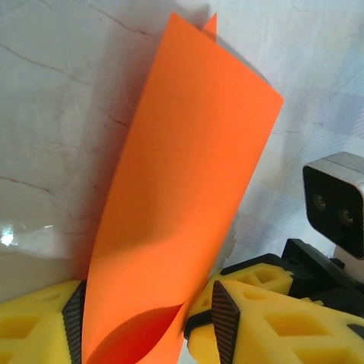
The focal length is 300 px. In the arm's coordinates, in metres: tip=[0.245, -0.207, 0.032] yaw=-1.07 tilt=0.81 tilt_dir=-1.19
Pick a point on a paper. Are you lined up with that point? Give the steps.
Paper: at (190, 151)
Going straight down, the gripper lands at: (124, 275)
Offset right in the picture ≈ 0.028 m
Offset up in the picture ≈ 0.037 m
Picture right, in the arm's axes = (cos(yaw), sin(yaw)) = (cos(-1.07), sin(-1.07)) = (0.480, -0.877)
Picture up, in the arm's axes = (-sin(yaw), cos(yaw)) = (0.877, 0.480)
Move = offset right × picture right + offset up × picture up = 0.028 × (0.480, -0.877) + 0.037 × (0.877, 0.480) = (0.046, -0.007) m
Target = tip + move = (0.245, -0.207) + (0.046, -0.007) = (0.291, -0.214) m
Distance to move = √(0.046² + (-0.007)²) = 0.047 m
Lined up (within 0.02 m)? 0.047 ≥ 0.02, so no
